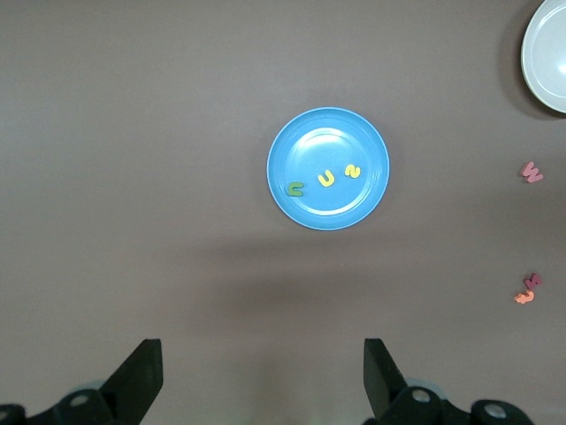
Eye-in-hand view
What's the approach distance from the fingertips to the blue plate at pixel (329, 158)? Roughly is fine. 41 centimetres
Which way is the blue plate at pixel (329, 158) from the fingertips, left or right, and how far? Roughly is fine. 8 centimetres to the right
For the tool to point directly at the blue plate at pixel (329, 158), does it move up or down in the camera picture? up
